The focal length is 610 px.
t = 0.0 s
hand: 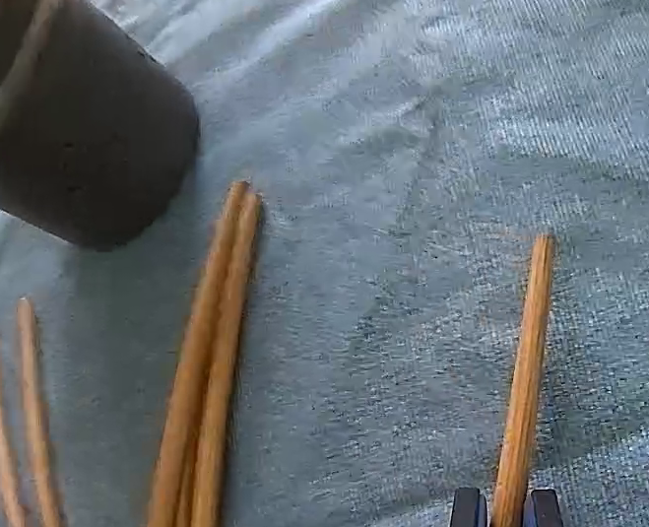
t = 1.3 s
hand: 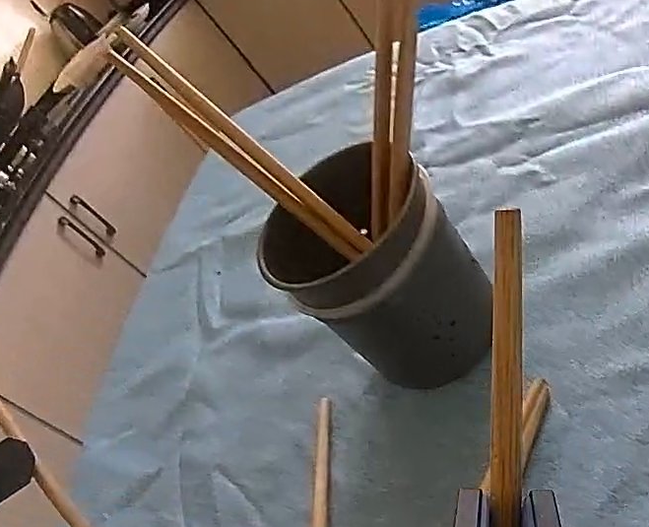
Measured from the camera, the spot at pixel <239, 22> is 63.5 inches away.
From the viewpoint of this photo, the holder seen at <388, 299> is 9.7 inches away.
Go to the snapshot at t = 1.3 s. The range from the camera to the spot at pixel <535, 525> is 3.7 inches.
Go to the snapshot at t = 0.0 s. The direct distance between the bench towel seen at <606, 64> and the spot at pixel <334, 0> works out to 4.2 inches.
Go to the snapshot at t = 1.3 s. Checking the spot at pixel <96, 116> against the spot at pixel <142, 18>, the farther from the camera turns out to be the spot at pixel <142, 18>.
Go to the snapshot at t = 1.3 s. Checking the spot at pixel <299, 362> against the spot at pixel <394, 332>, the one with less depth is the spot at pixel <394, 332>.
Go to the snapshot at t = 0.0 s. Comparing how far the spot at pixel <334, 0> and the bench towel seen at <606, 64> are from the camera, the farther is the spot at pixel <334, 0>.
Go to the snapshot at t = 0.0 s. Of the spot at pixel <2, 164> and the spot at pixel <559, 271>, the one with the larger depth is the spot at pixel <2, 164>.
